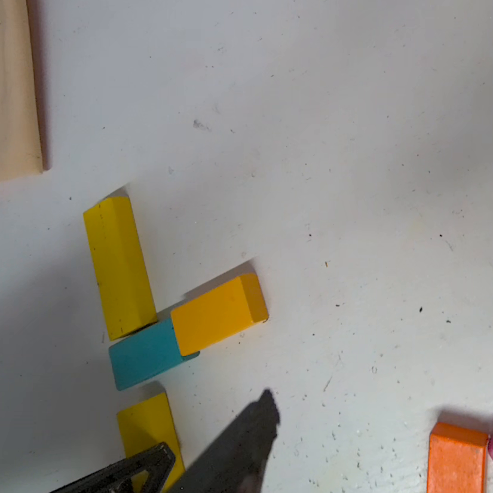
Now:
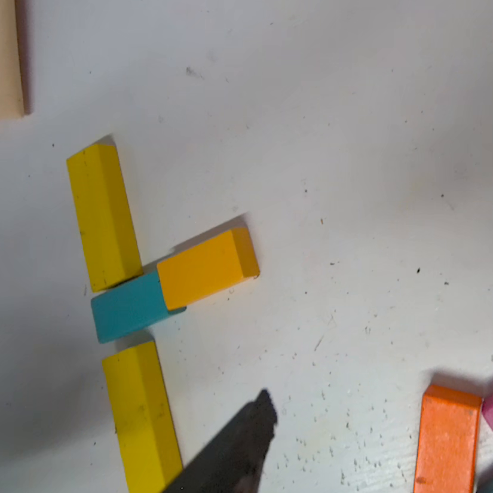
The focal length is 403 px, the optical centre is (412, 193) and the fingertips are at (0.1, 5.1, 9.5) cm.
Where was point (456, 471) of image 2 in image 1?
out of view
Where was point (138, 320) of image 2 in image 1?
[154, 366]
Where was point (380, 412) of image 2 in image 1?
[390, 451]
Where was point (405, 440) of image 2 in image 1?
[415, 479]
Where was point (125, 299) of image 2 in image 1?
[141, 346]
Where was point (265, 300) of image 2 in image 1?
[274, 343]
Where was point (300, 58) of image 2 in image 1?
[299, 107]
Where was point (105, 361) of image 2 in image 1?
[119, 414]
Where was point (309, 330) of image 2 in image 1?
[317, 371]
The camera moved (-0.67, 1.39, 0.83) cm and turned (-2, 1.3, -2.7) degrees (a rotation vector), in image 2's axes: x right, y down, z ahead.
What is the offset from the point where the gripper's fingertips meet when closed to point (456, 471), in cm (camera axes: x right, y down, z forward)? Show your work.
In image 1: out of view, so can't triangulate
Estimated depth ≈ 19.9 cm
Right of the camera ≈ 2.2 cm
Down from the camera ≈ 12.8 cm
From the fingertips = (right, down, depth) - fingertips = (2.2, 12.8, 19.9) - (0.1, 5.1, 9.5) = (2.1, 7.7, 10.4) cm
Is that point where the fingertips would close? no
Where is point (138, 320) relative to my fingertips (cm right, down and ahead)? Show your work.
In image 1: (154, 366)
Lens distortion: small, but non-square pixels can throw off triangulation
Estimated depth ≈ 25.1 cm
Right of the camera ≈ -17.1 cm
Down from the camera ≈ 7.4 cm
From the fingertips = (right, down, depth) - fingertips = (-17.1, 7.4, 25.1) - (0.1, 5.1, 9.5) = (-17.2, 2.3, 15.6) cm
Is that point where the fingertips would close? no
